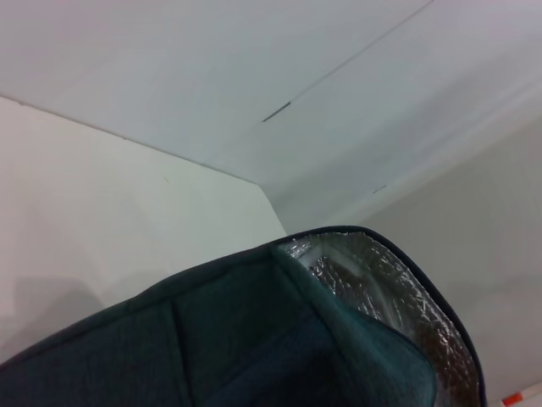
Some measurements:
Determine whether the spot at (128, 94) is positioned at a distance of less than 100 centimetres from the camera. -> Yes.
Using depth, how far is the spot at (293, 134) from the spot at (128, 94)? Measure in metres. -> Roughly 0.298 metres.
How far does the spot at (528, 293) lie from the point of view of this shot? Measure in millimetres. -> Roughly 1382 millimetres.
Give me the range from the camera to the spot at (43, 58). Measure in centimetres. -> Roughly 38.2 centimetres.
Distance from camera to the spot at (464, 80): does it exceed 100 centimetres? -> No.
